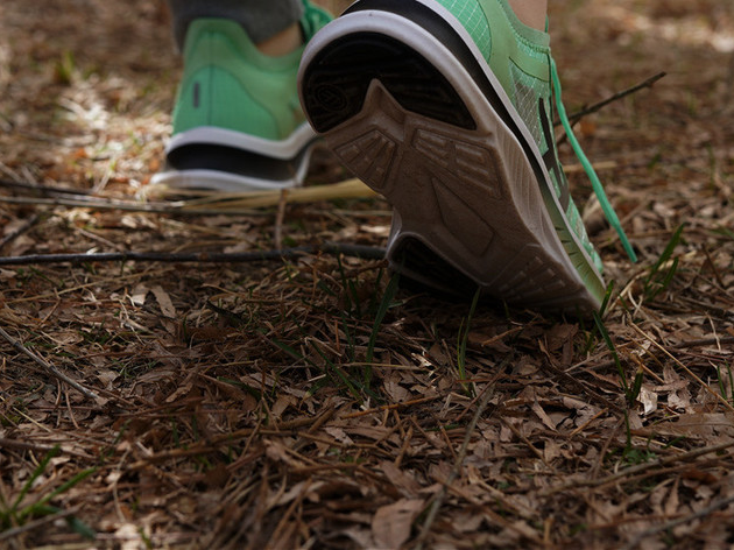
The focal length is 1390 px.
Distance of the shoe upper located at 496,34 from the lens?
Answer:
Around 0.776 m
how far away is the point at 429,199 from the camera in this shot
Answer:
Around 0.794 m
What's the depth to the white midsole located at 454,78?
Answer:
Around 0.729 m
I need to know which is nearer the camera, the point at 289,174 or the point at 414,101.
Answer:
The point at 414,101
What's the spatial distance between the green sneaker located at 457,121 and the shoe upper located at 496,34?
Answer:
Around 0.064 m
From the camera, how far is the green sneaker located at 457,121?
Answer:
Around 0.743 m
